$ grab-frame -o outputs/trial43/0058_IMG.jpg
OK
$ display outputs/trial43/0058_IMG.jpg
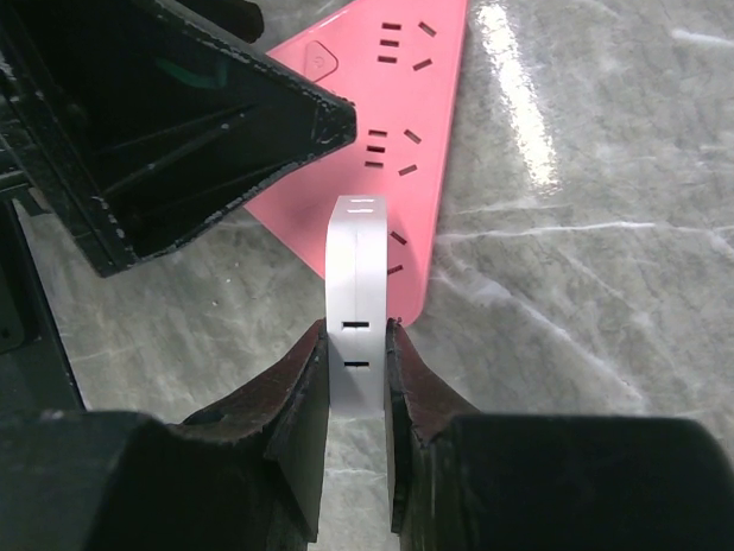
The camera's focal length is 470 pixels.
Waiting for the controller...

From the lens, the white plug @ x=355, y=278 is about 0.123 m away.
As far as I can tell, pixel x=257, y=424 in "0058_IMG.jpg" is 0.070 m from the camera.
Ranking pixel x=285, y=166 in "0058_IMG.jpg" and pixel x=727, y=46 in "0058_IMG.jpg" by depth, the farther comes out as pixel x=727, y=46 in "0058_IMG.jpg".
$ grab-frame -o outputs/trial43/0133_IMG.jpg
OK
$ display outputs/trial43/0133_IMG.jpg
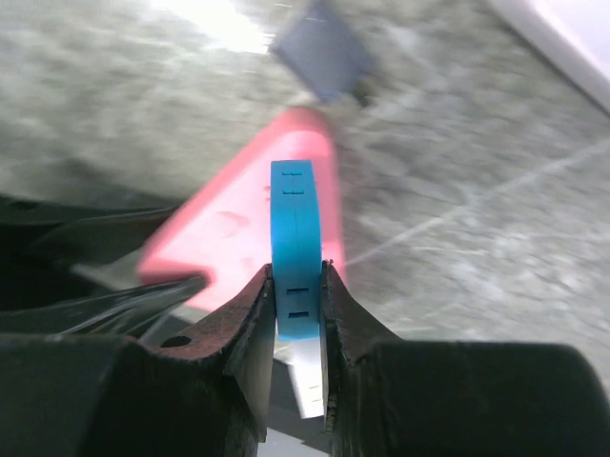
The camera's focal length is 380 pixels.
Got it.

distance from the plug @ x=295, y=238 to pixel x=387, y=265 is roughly 0.147 m
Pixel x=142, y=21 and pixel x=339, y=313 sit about 0.167 m from each other.
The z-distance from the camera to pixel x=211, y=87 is 0.189 m.
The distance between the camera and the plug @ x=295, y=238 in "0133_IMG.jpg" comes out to 0.118 m.
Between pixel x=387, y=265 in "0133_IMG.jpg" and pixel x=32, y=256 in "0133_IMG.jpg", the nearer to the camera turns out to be pixel x=32, y=256 in "0133_IMG.jpg".
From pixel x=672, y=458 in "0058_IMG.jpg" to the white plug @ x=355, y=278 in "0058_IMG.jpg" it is 0.094 m.
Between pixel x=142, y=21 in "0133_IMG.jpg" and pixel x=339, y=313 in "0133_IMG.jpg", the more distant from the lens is pixel x=142, y=21 in "0133_IMG.jpg".
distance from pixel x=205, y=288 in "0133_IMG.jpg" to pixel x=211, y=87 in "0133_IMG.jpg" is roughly 0.108 m
